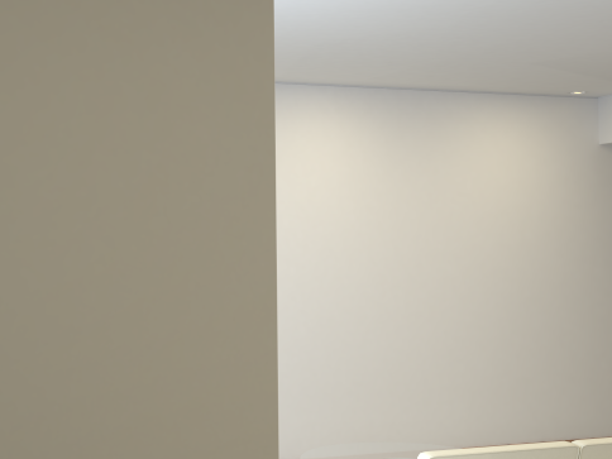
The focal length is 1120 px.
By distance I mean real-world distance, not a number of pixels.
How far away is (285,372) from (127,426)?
21.6 feet

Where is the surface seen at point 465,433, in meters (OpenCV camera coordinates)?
(1.37, 1.76, 9.87)

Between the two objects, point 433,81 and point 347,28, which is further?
point 433,81

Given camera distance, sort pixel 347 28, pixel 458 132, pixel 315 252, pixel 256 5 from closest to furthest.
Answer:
1. pixel 256 5
2. pixel 347 28
3. pixel 315 252
4. pixel 458 132

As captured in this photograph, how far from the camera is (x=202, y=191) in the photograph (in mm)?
2717

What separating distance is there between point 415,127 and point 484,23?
2703 millimetres

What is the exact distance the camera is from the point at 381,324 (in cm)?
955

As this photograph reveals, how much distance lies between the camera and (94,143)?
8.54ft

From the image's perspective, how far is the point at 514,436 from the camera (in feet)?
33.1

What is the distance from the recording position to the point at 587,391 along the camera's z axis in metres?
10.4

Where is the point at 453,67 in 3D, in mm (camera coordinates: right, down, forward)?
(1115, -1237, 8709)

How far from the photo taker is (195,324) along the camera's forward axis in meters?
2.70

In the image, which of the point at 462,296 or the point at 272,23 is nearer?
the point at 272,23

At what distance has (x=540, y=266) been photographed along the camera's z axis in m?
10.2

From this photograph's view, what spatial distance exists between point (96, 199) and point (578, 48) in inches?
238

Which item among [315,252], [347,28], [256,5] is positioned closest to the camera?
[256,5]

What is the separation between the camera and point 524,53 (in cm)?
818

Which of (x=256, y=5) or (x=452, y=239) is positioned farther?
(x=452, y=239)

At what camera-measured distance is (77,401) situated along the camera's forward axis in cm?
257

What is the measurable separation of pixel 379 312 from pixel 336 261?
59cm

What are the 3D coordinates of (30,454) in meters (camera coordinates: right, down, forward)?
(-0.63, 0.52, 2.52)

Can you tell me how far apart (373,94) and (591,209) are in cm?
241

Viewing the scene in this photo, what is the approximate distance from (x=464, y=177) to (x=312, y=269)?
1.66m
